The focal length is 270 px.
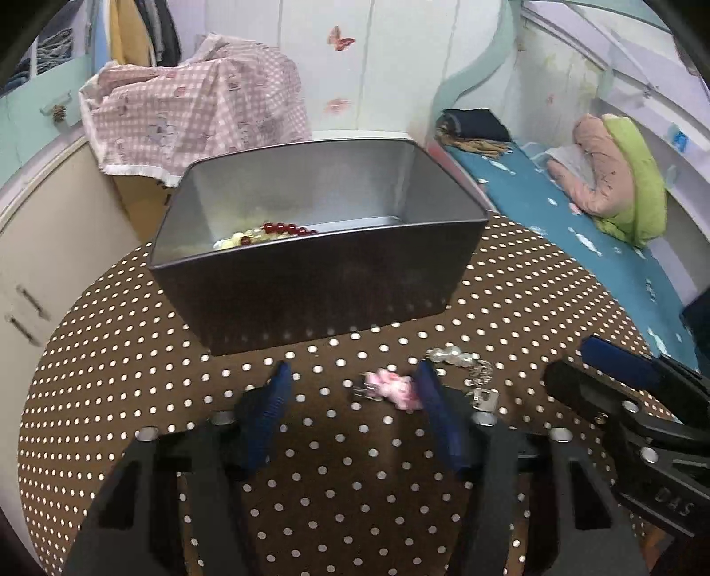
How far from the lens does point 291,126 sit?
917 millimetres

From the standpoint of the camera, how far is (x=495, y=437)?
0.065 metres

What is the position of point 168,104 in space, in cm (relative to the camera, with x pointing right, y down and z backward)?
(-43.2, -44.4, -39.9)

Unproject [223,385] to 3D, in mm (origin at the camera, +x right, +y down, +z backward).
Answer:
(-67, 44, -122)

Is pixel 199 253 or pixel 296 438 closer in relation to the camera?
pixel 296 438

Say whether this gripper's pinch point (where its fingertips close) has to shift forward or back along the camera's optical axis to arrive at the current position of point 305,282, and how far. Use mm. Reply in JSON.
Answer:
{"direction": "back", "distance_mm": 25}

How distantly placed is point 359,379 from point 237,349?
0.064m

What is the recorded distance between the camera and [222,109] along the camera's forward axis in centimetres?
44.2

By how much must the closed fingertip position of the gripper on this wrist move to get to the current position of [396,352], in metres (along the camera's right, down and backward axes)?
(0.021, -0.006, -0.010)

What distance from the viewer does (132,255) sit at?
172mm

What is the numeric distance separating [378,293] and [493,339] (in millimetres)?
80

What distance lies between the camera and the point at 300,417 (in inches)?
4.59

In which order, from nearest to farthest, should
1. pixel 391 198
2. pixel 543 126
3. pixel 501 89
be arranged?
pixel 391 198, pixel 501 89, pixel 543 126

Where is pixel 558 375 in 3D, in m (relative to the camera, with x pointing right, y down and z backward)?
(0.091, 0.035, -0.095)

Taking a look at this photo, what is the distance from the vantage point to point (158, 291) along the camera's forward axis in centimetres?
15.3

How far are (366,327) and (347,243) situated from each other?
0.062m

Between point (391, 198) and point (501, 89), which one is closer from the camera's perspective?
point (391, 198)

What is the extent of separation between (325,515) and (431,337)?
0.106m

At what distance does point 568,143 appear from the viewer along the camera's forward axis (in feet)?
3.960

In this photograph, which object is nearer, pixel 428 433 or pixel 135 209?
pixel 428 433

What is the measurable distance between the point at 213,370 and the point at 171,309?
0.183ft

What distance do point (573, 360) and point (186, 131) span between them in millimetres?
740

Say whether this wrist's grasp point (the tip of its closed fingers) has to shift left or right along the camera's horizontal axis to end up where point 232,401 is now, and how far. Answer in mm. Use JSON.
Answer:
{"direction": "left", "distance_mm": 60}

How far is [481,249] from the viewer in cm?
19.8

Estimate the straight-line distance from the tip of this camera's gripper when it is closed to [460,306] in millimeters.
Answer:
78

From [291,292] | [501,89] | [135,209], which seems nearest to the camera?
[291,292]

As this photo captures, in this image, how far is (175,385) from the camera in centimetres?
11.7
